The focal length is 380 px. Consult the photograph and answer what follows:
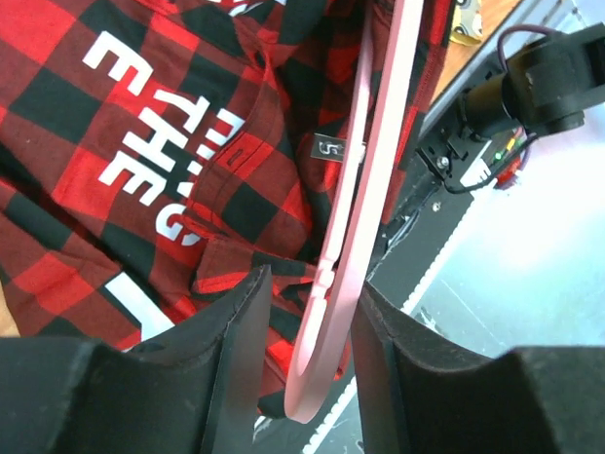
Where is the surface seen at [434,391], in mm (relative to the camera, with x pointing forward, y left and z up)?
(46, -16, -20)

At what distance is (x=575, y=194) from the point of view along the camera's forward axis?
550 millimetres

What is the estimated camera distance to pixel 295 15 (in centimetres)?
25.6

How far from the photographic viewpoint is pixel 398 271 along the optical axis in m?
0.404

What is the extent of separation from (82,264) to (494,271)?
441 millimetres

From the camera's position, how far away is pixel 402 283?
405 mm

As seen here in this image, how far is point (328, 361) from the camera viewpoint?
128mm

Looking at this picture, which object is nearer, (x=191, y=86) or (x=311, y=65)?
(x=191, y=86)

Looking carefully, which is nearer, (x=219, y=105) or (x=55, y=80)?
(x=55, y=80)

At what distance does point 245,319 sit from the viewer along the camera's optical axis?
95 mm

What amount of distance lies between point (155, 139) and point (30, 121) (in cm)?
7.0

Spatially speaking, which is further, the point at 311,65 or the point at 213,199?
the point at 311,65

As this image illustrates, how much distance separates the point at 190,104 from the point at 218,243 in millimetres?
103

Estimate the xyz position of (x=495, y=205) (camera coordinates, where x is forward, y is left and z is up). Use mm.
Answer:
(475, -244, 28)

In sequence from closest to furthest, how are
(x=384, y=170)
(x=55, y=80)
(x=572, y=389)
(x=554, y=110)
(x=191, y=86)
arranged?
(x=572, y=389), (x=384, y=170), (x=55, y=80), (x=191, y=86), (x=554, y=110)

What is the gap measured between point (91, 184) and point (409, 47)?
0.203 metres

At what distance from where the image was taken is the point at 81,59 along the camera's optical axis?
0.785ft

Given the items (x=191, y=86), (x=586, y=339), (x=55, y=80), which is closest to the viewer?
(x=55, y=80)

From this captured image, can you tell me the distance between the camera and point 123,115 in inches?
9.72

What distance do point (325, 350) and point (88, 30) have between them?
25.0cm

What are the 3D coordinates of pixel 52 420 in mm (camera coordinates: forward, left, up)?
(30, 20, -15)

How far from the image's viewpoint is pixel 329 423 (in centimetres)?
35.8

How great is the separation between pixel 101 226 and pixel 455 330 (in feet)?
1.238
